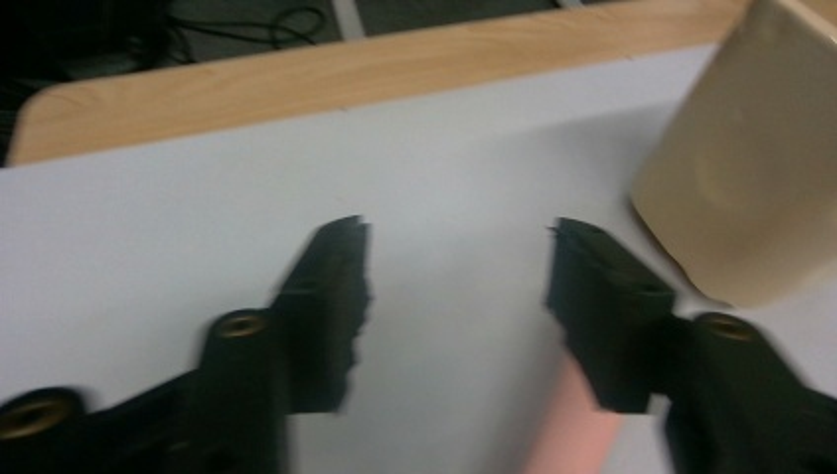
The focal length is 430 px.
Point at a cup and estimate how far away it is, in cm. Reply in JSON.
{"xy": [751, 166], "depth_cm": 15.0}
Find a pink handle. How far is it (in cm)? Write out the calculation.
Position in the image: (575, 437)
Edges: (547, 415), (613, 440)
Span in pixels = √((613 - 547)² + (440 - 415)²) = 71 px
Real span ≈ 2.3 cm
Distance = focal length × real span / span in pixels = 430 × 2.3 / 71 = 13.9 cm
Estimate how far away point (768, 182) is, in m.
0.15
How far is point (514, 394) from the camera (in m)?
0.17
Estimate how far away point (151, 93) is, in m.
0.29
